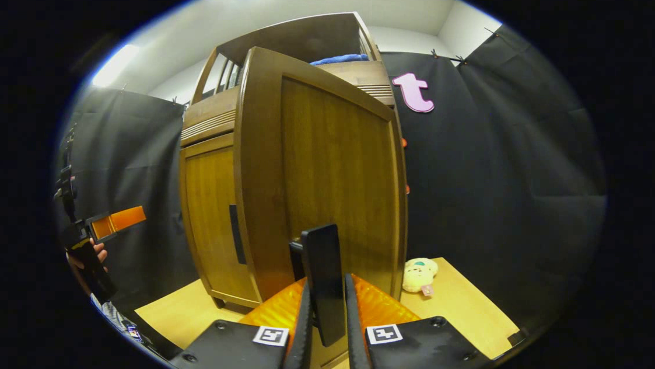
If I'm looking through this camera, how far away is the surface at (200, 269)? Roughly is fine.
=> Roughly 16 in from the viewpoint.
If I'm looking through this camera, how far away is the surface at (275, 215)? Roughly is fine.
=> Roughly 5 in from the viewpoint.
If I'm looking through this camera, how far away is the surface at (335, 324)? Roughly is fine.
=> Roughly 5 in from the viewpoint.
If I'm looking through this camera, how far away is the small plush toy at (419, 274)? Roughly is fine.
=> Roughly 22 in from the viewpoint.
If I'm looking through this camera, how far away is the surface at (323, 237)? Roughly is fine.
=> Roughly 5 in from the viewpoint.
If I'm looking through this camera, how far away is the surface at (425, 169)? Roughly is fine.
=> Roughly 32 in from the viewpoint.
